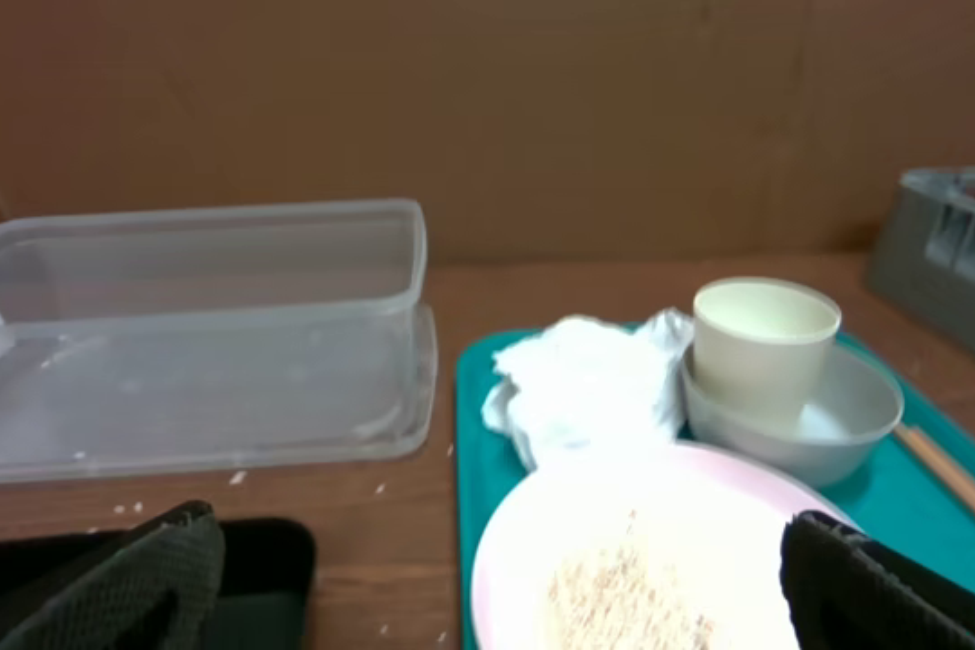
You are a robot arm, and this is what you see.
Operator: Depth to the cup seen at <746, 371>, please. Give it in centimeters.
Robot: 31.6 cm
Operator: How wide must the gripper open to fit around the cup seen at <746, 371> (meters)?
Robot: 0.068 m
